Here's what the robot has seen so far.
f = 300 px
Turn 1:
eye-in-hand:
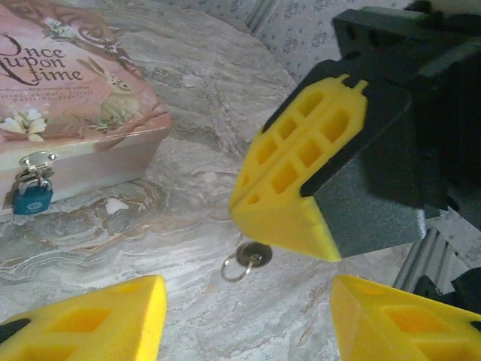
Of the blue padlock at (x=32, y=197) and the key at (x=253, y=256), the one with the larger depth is the blue padlock.
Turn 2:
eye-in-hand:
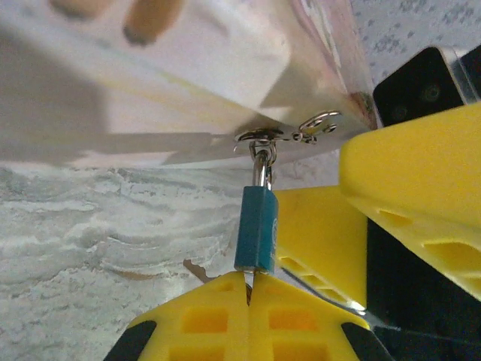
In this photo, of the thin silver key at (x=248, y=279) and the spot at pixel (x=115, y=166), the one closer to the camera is the thin silver key at (x=248, y=279).
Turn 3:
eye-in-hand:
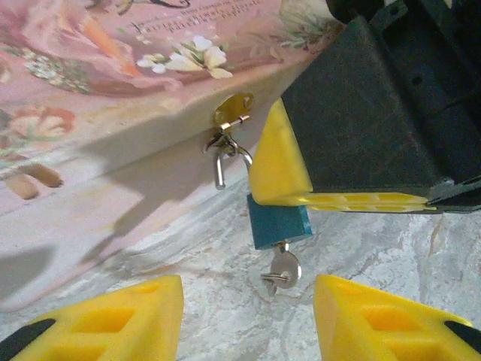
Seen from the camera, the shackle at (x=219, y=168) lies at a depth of 147 millimeters.
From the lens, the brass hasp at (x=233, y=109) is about 125 millimeters away.
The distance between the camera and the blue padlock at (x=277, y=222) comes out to 118 millimeters.
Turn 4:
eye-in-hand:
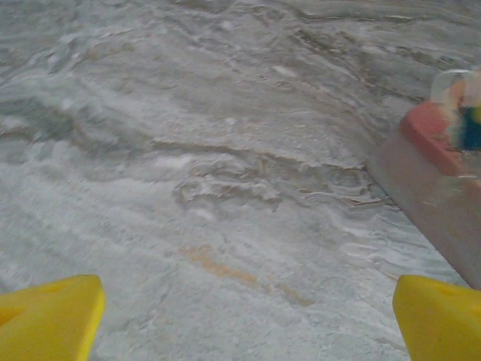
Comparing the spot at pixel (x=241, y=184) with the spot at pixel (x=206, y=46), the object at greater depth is the spot at pixel (x=206, y=46).
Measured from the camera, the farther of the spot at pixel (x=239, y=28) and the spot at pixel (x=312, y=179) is the spot at pixel (x=239, y=28).
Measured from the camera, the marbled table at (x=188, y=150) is 310 millimeters away.
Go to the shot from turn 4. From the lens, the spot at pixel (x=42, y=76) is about 329 millimeters away.
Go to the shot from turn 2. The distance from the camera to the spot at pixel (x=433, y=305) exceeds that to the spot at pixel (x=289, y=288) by 37 millimeters.
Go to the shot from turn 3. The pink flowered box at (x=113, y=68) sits 111 millimeters from the camera.
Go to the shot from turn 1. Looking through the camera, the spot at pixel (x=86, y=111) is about 243 millimeters away.
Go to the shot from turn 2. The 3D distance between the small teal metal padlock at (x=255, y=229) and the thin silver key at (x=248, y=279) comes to 15 millimeters.
